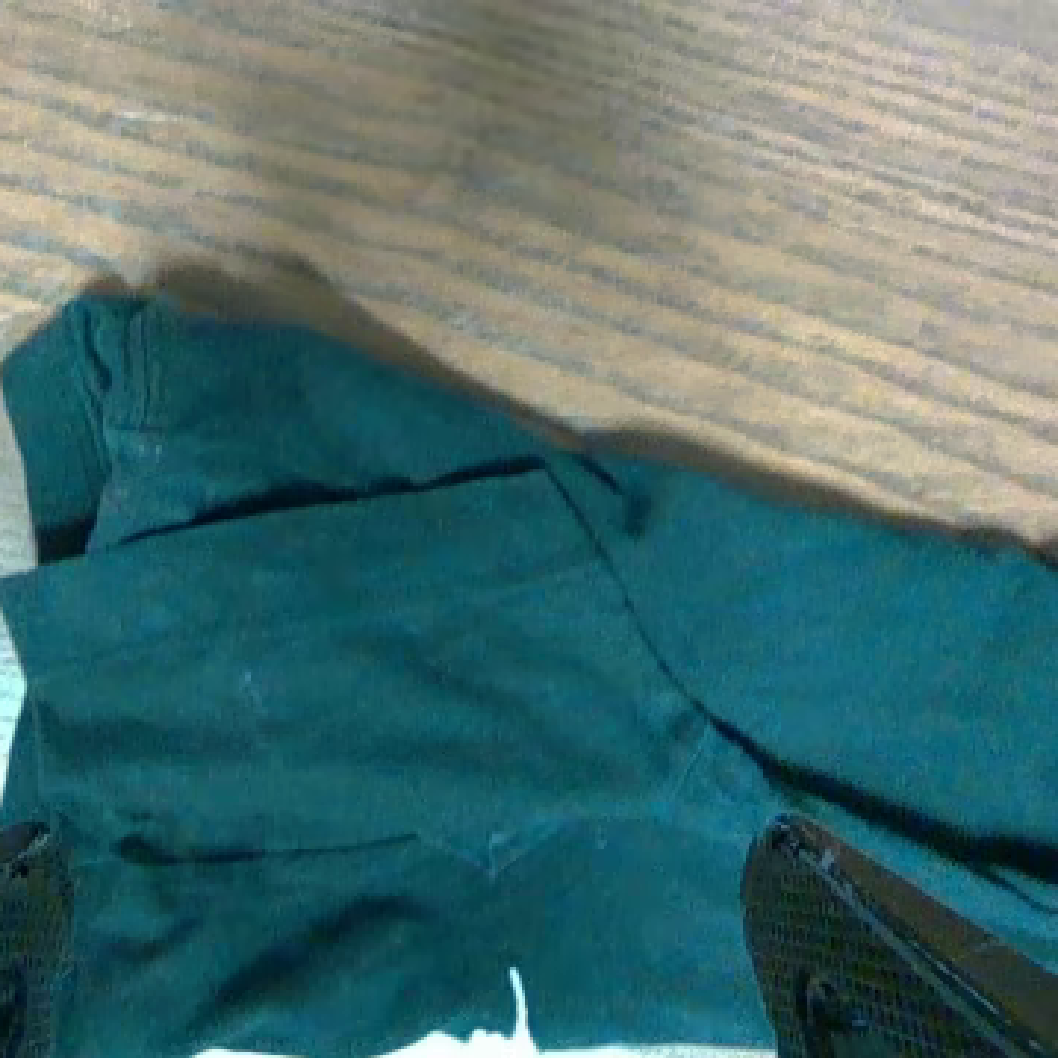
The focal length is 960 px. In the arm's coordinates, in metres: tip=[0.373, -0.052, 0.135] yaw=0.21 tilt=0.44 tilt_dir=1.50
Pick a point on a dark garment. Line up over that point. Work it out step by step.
Dark garment: at (452, 667)
Going straight down, the gripper lands at: (336, 654)
Gap right in the image ≈ 0.028 m
Gap up in the image ≈ -0.003 m
Image right, in the arm's axes = (cos(yaw), sin(yaw)) = (cos(0.21), sin(0.21)) = (0.978, 0.208)
Image up, in the arm's axes = (-sin(yaw), cos(yaw)) = (-0.208, 0.978)
Move = gap right * image right + gap up * image up = 0.028 * (0.978, 0.208) + (-0.003) * (-0.208, 0.978) = (0.028, 0.003) m
Target = tip + move = (0.373, -0.052) + (0.028, 0.003) = (0.401, -0.049) m
Length of the move = sqrt(0.028^2 + 0.003^2) = 0.028 m
Already lined up (within 0.02 m)? 0.028 >= 0.02, so no
